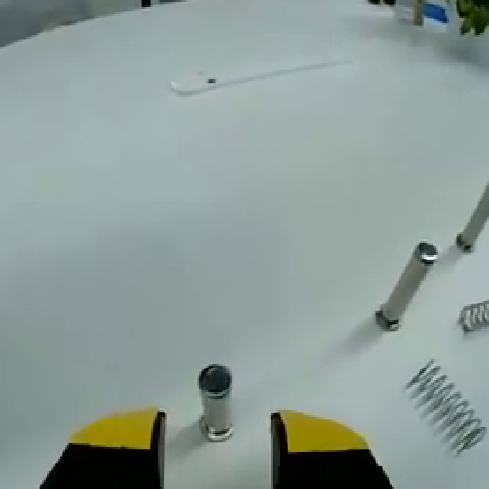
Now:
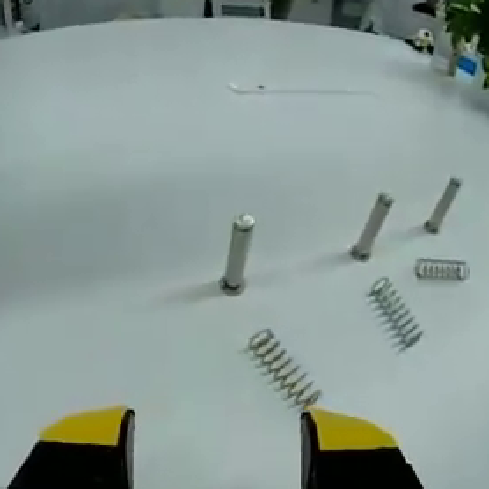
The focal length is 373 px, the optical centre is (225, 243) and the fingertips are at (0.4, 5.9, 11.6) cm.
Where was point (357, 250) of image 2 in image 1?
[386, 315]
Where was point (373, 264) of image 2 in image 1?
[408, 329]
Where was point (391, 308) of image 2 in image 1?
[442, 401]
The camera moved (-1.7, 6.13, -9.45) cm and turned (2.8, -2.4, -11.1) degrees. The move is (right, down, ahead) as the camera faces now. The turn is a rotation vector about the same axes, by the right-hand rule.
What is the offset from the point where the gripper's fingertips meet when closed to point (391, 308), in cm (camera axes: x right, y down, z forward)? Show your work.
Match in image 1: (442, 401)
Lens distortion: too large to triangulate
Depth ≈ 24.9 cm
Right of the camera ≈ 12.1 cm
Down from the camera ≈ 4.7 cm
Offset = (right, down, depth) - fingertips = (12.1, 4.7, 24.9) - (0.4, 5.9, 11.6) = (11.7, -1.2, 13.3) cm
Between the fingers? no
